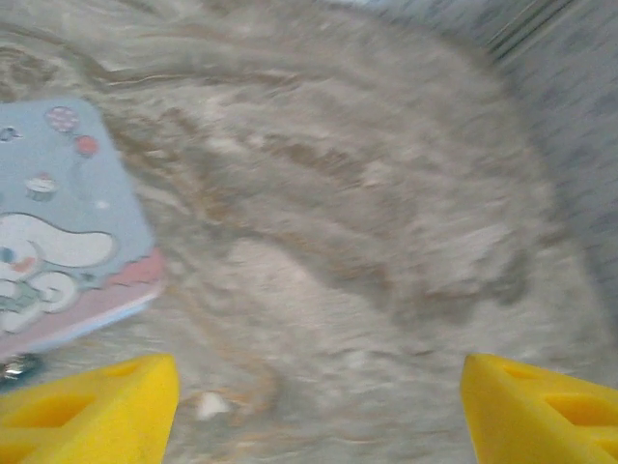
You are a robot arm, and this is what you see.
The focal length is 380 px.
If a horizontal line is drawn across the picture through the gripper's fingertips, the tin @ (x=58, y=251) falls above it.
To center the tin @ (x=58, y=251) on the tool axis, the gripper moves 13.2 cm to the left and 2.3 cm down.
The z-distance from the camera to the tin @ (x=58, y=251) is 19.4 cm.
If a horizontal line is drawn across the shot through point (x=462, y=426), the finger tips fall above it.
